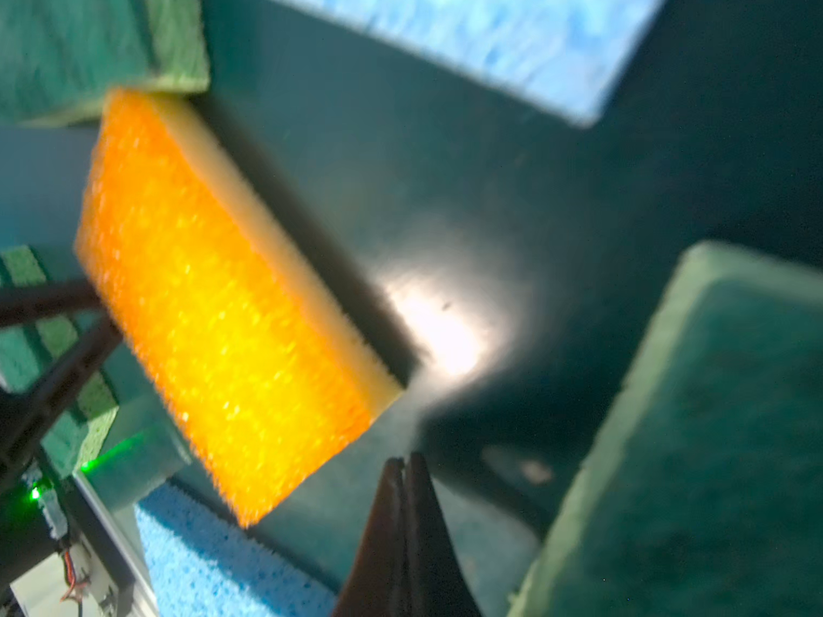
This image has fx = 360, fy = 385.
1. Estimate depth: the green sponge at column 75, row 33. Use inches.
approx. 4.2 in
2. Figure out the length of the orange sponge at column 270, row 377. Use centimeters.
approx. 10.7 cm
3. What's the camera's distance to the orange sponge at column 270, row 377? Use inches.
approx. 3.6 in
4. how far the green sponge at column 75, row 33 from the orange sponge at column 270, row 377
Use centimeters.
approx. 11.0 cm
